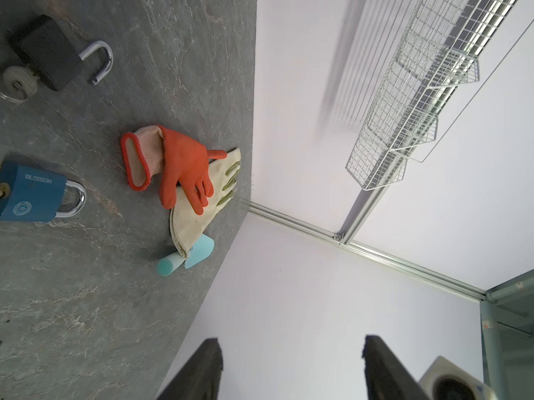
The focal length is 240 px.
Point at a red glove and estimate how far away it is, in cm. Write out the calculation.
Pixel: (186, 169)
Edge pixels: (169, 208), (193, 139)
Size in the image = √((193 - 169)² + (208 - 139)²) = 73 px
Physical size ≈ 9.5 cm
Depth = focal length · physical size / size in the image = 240 · 9.5 / 73 = 31.2 cm
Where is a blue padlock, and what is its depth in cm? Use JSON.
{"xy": [26, 193], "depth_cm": 16.9}
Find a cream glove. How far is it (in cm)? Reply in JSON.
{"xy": [188, 224], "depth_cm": 44.0}
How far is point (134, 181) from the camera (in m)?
0.275
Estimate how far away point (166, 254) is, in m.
0.417
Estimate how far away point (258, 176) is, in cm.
84.3
